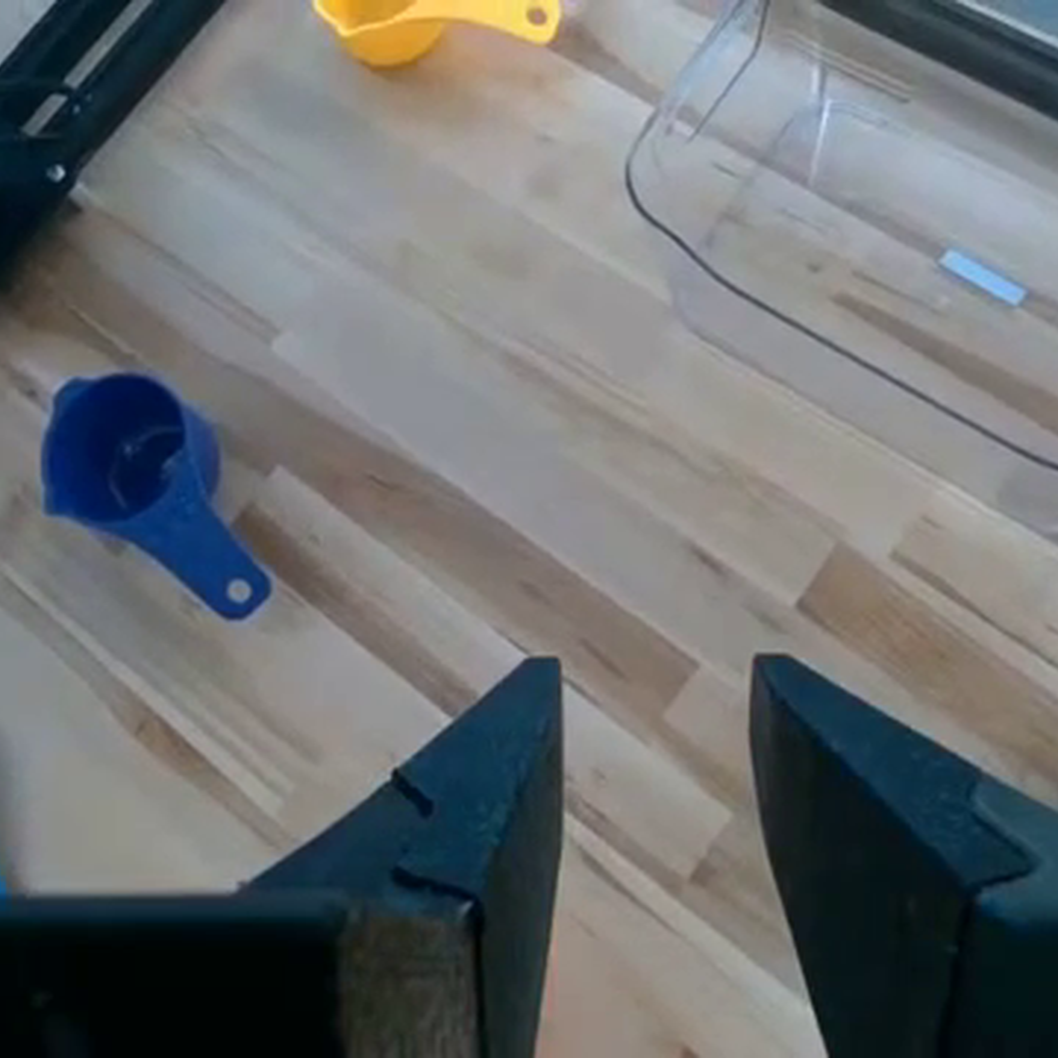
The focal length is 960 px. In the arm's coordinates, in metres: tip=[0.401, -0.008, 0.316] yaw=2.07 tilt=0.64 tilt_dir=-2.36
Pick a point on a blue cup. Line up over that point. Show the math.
Blue cup: pixel (130, 445)
Going straight down, the gripper lands at: (752, 756)
Gap right in the picture ≈ -0.302 m
Gap up in the picture ≈ 0.153 m
Picture right, in the arm's axes = (cos(yaw), sin(yaw)) = (cos(2.07), sin(2.07)) = (-0.479, 0.878)
Picture up, in the arm's axes = (-sin(yaw), cos(yaw)) = (-0.878, -0.479)
Move = gap right × picture right + gap up × picture up = -0.302 × (-0.479, 0.878) + 0.153 × (-0.878, -0.479) = (0.010, -0.338) m
Goal = tip + move = (0.401, -0.008) + (0.010, -0.338) = (0.411, -0.346) m
Distance to move = √(0.010² + (-0.338)²) = 0.338 m
Lined up before the move (within 0.02 m)? 0.338 ≥ 0.02, so no
